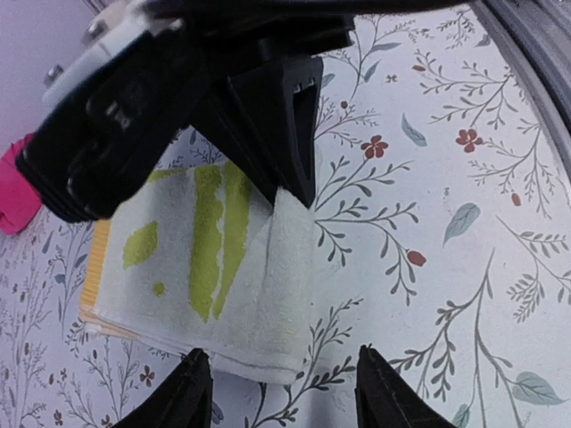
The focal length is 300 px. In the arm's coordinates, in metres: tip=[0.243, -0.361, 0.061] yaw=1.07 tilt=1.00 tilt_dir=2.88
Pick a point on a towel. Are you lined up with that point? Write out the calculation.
Towel: at (209, 267)
Where the gripper would land if it went straight down: (305, 363)
Gap right in the picture: about -0.067 m
Gap up in the picture: about 0.058 m
Picture right, in the arm's axes = (cos(yaw), sin(yaw)) = (cos(1.07), sin(1.07)) = (0.480, 0.877)
Picture up, in the arm's axes = (-sin(yaw), cos(yaw)) = (-0.877, 0.480)
Move = gap right * picture right + gap up * picture up = -0.067 * (0.480, 0.877) + 0.058 * (-0.877, 0.480) = (-0.083, -0.031) m
New position = tip + move = (0.243, -0.361) + (-0.083, -0.031) = (0.160, -0.392) m
Distance to move = sqrt((-0.083)^2 + (-0.031)^2) = 0.089 m
Lined up (within 0.02 m)? 0.089 >= 0.02, so no
